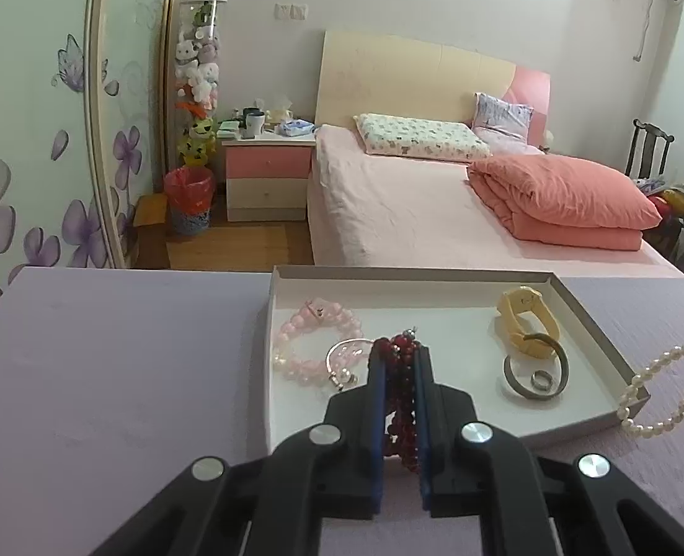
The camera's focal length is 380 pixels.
Operator: Nearer to camera: the spot at [567, 353], or the spot at [305, 82]?
Robot: The spot at [567, 353].
Operator: Which of the spot at [439, 197] and the spot at [130, 342] is the camera farther from?
Robot: The spot at [439, 197].
Operator: Distance, the spot at [305, 82] to the spot at [330, 350]?
Robot: Approximately 197.5 cm.
Operator: What distance separates the spot at [325, 393] from the camera?
Robot: Approximately 29.2 cm.
Operator: How far from the camera would you say the spot at [330, 350] is?
Robot: Approximately 31.7 cm.
Operator: Estimate how far the spot at [130, 342] lies from the spot at [129, 136] in the physical scene.
Robot: Approximately 153.5 cm.
